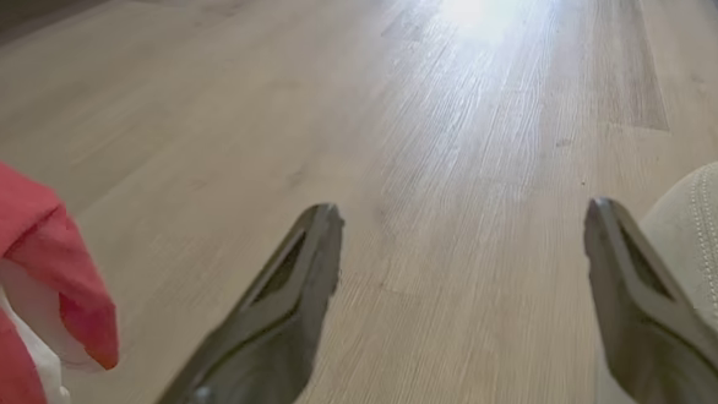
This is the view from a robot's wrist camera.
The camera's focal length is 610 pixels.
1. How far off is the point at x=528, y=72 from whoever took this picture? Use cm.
Approximately 137.7 centimetres.
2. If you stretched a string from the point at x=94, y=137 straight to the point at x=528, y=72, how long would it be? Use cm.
Approximately 90.6 centimetres.
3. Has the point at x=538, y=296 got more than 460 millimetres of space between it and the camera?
Yes.
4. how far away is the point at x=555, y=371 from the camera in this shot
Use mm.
Approximately 706 millimetres.
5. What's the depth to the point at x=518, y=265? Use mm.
Approximately 852 millimetres.
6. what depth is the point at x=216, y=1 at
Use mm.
Approximately 1761 millimetres.
